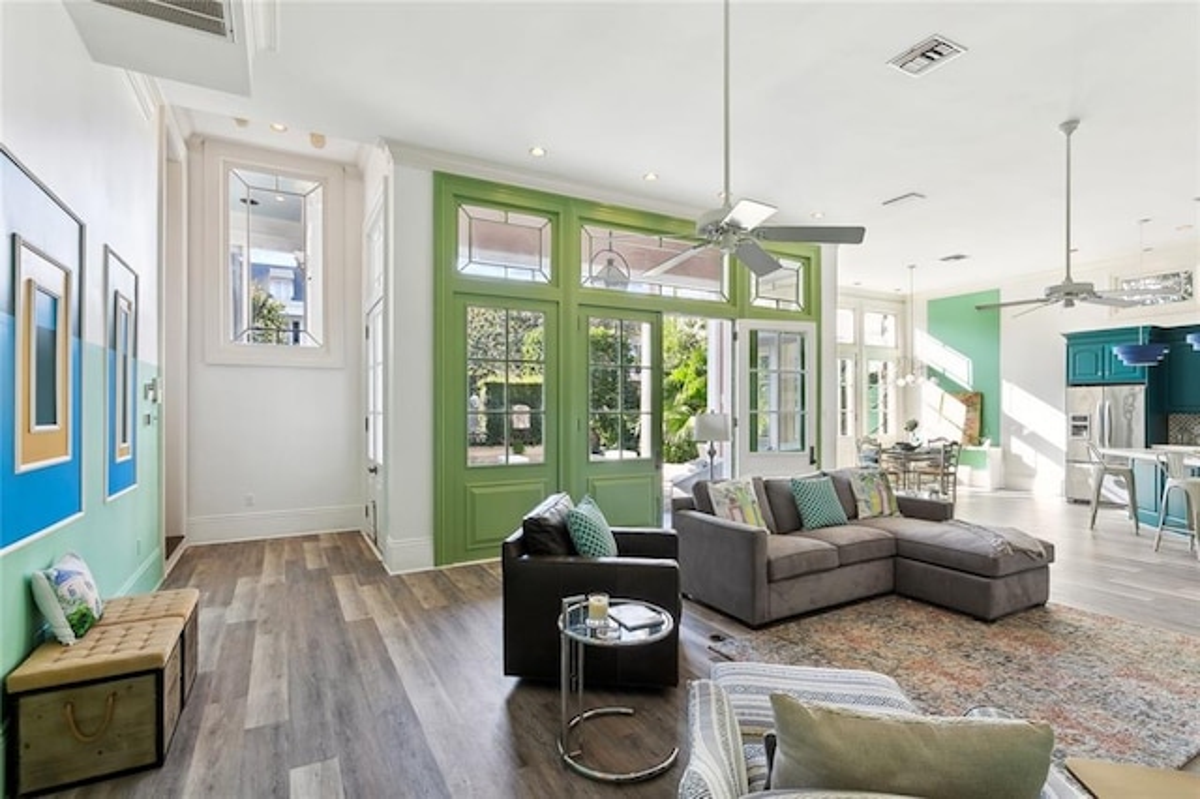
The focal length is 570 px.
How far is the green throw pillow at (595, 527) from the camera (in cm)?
302.3
